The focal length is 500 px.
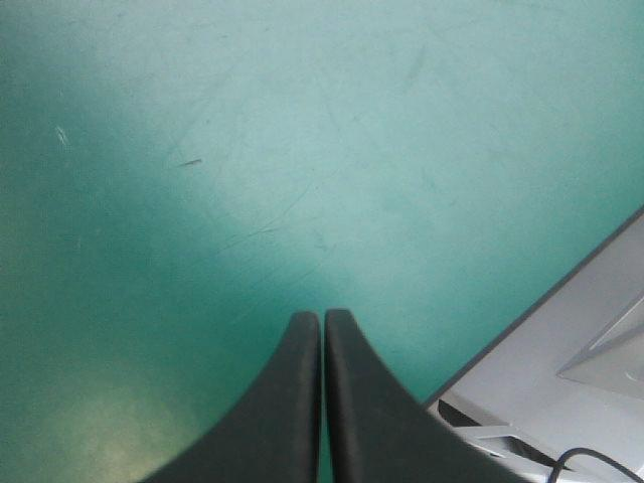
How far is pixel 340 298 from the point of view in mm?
189

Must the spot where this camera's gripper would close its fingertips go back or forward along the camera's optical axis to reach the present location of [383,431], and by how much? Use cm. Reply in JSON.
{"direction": "back", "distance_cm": 5.1}

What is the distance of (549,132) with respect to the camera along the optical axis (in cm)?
19.8

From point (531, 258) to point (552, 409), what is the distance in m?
0.05

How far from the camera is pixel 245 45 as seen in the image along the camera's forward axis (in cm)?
20.2

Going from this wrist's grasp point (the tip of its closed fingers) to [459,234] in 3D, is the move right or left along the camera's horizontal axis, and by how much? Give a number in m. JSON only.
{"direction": "right", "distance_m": 0.053}

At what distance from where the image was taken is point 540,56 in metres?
0.20

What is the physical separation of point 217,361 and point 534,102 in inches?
6.26

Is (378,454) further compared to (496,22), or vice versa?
(496,22)

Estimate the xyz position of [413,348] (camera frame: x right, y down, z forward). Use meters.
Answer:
(0.035, 0.049, 0.187)

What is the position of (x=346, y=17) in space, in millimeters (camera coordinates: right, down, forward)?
(12, -81, 205)

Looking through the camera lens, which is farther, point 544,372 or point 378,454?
point 544,372

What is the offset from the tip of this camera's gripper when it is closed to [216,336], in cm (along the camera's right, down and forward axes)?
(-3.9, 1.3, 6.6)

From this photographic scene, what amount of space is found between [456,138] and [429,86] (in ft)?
0.08

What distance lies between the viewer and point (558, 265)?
0.19m

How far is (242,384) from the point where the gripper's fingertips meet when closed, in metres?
0.08

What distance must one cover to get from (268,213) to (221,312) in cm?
4.1

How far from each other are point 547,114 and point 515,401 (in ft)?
0.36

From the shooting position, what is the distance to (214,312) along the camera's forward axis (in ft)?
0.61

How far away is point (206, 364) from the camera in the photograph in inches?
7.26

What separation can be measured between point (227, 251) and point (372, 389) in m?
0.12

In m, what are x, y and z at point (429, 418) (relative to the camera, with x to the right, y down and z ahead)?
(0.016, 0.030, 0.074)

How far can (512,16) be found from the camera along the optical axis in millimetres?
204

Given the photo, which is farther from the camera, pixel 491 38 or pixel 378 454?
pixel 491 38

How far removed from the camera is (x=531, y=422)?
18.0 cm
